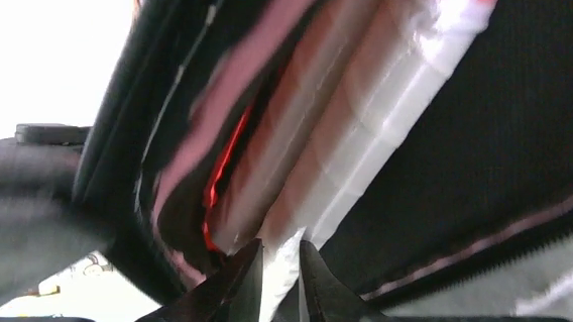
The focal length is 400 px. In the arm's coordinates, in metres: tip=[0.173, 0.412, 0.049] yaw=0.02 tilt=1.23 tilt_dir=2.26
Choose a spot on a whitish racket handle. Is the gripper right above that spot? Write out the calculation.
Whitish racket handle: pixel (387, 112)
Spot straight below the gripper: (283, 249)
Offset right in the image ≈ 0.046 m
Offset up in the image ≈ 0.045 m
Image right, in the arm's axes = (cos(yaw), sin(yaw)) = (cos(0.02), sin(0.02)) = (1.000, 0.020)
Image up, in the arm's axes = (-sin(yaw), cos(yaw)) = (-0.020, 1.000)
Move = offset right · image right + offset up · image up = 0.046 · (1.000, 0.020) + 0.045 · (-0.020, 1.000) = (0.045, 0.046) m
Goal = tip + move = (0.173, 0.412) + (0.045, 0.046) = (0.218, 0.458) m
Distance to move = √(0.045² + 0.046²) = 0.064 m
Lined up (within 0.02 m)? 0.064 ≥ 0.02, so no
